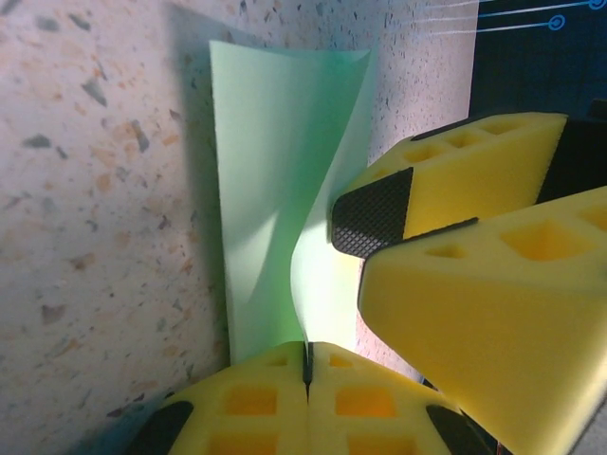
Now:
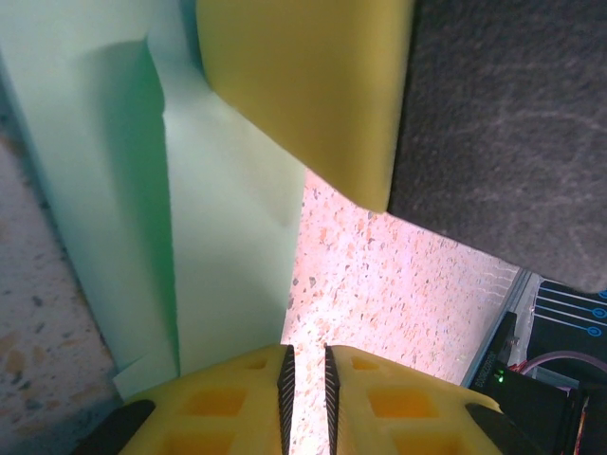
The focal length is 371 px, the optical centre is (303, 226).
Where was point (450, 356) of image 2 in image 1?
hidden
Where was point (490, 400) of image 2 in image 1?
on the gripper
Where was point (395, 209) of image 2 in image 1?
moved
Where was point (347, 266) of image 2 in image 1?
hidden
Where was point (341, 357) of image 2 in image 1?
on the gripper
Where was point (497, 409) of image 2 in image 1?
on the gripper
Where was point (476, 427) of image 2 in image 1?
on the gripper
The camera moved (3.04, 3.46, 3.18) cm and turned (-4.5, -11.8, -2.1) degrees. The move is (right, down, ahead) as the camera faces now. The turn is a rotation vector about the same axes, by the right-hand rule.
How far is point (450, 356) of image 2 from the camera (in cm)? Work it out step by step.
Same point in image 1: hidden, so can't triangulate
Depth by eye ~ 25.1 cm
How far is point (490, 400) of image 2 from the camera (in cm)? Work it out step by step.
Same point in image 1: it moves with the camera, so can't triangulate
Depth by eye ~ 6.2 cm
